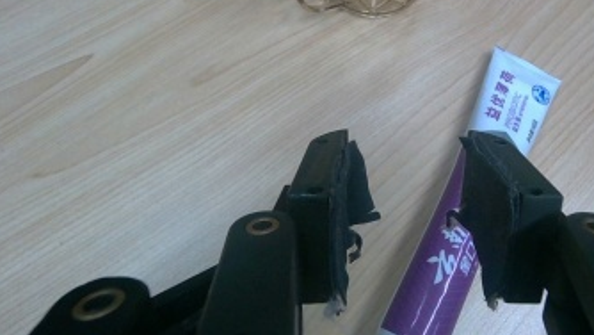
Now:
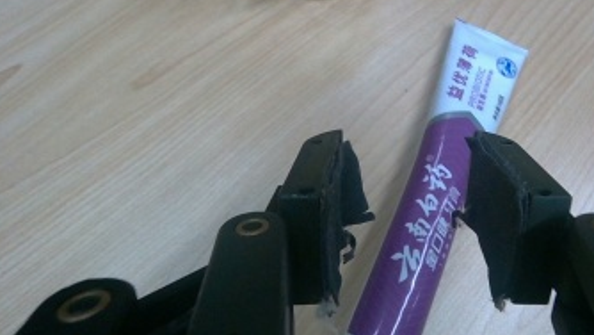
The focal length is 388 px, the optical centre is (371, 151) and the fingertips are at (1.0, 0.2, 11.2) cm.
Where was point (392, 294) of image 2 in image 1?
[426, 295]
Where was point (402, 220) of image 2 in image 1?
[437, 227]
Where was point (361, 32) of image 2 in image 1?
[405, 51]
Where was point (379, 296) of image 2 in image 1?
[414, 295]
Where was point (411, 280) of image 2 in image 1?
[445, 283]
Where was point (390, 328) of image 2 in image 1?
[423, 326]
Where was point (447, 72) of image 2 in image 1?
[485, 94]
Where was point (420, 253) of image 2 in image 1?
[455, 259]
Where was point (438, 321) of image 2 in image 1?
[463, 328]
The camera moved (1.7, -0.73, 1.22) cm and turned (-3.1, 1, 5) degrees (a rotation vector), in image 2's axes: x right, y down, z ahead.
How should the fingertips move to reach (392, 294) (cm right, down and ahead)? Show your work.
Match in image 1: (426, 295)
Lens distortion: small
With the camera's turn undone = (426, 295) rotated by (3.1, -1, -5) degrees = (429, 266)
Shift in x = 429 - 392 = 37 px
Pixels from centre = 429 - 371 = 58 px
Depth = (focal length × move right - pixels from centre × move ahead) / shift = (388 × 1.7 - 58 × 1.22) / 37 = (659.6 - 70.76) / 37 = 588.84 / 37 = 15.9 cm
Right of the camera = (x - centre x) × depth / focal length = (392 - 371) × 15.9 / 388 = 0.9 cm
Down from the camera = (y - centre y) × depth / focal length = (294 - 151) × 15.9 / 388 = 5.9 cm
Offset = (right, down, depth) - fingertips = (0.9, 5.9, 15.9) - (1.0, 0.2, 11.2) = (-0.1, 5.7, 4.7) cm
Would the fingertips close on that exact spot? no
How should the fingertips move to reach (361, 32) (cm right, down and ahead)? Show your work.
Match in image 1: (405, 51)
Lens distortion: small
With the camera's turn undone = (405, 51) rotated by (3.1, -1, -5) degrees = (389, 26)
Shift in x = 389 - 361 = 28 px
Pixels from centre = 389 - 371 = 18 px
Depth = (focal length × move right - pixels from centre × move ahead) / shift = (388 × 1.7 - 18 × 1.22) / 28 = (659.6 - 21.96) / 28 = 637.64 / 28 = 22.8 cm
Right of the camera = (x - centre x) × depth / focal length = (361 - 371) × 22.8 / 388 = -0.6 cm
Down from the camera = (y - centre y) × depth / focal length = (32 - 151) × 22.8 / 388 = -7.0 cm
Offset = (right, down, depth) - fingertips = (-0.6, -7.0, 22.8) - (1.0, 0.2, 11.2) = (-1.6, -7.2, 11.6) cm
Would the fingertips close on that exact spot? no
